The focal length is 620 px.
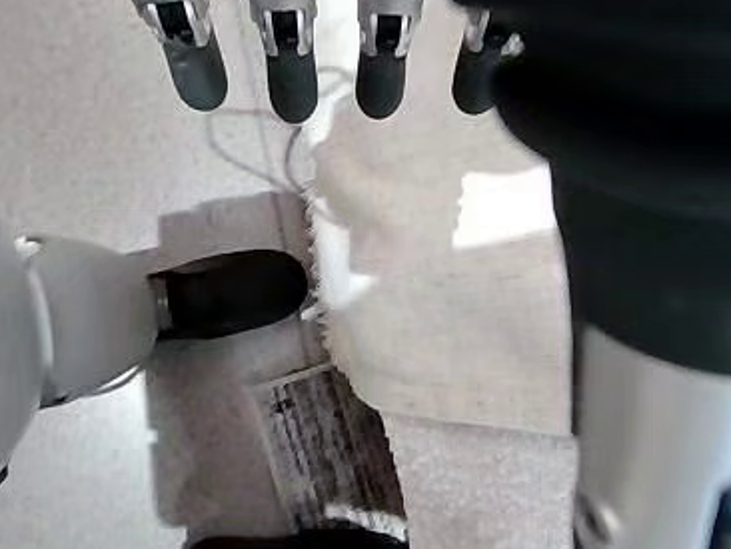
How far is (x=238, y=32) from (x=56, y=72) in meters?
0.176

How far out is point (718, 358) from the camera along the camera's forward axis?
0.072 meters

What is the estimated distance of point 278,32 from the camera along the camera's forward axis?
0.567 ft

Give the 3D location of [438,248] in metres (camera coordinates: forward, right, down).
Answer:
(0.323, 0.036, -0.013)

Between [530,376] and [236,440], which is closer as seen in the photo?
[530,376]

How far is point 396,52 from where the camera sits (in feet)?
0.618

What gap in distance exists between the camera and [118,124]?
1.858 ft

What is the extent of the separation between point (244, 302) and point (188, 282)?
0.055 metres

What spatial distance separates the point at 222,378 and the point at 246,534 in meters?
0.145

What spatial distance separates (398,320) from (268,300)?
25.6cm

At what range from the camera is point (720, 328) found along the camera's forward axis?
0.069 m

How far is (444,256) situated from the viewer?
321mm

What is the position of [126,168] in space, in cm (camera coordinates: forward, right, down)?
(56.6, -22.5, -10.0)

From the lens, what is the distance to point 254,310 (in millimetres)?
567

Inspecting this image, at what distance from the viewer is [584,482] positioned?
0.099 meters

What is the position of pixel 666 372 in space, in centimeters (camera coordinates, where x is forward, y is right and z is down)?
(7.7, 3.5, 1.1)

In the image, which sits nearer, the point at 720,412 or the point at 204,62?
the point at 720,412

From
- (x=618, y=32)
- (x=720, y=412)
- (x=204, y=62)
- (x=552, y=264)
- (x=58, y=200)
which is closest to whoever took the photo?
(x=618, y=32)

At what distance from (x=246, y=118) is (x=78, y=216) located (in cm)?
18.3

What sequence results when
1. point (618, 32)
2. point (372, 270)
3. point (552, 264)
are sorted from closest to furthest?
point (618, 32)
point (552, 264)
point (372, 270)

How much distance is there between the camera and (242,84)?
0.591m

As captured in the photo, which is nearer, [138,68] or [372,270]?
[372,270]

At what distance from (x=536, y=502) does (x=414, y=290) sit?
11.4 centimetres
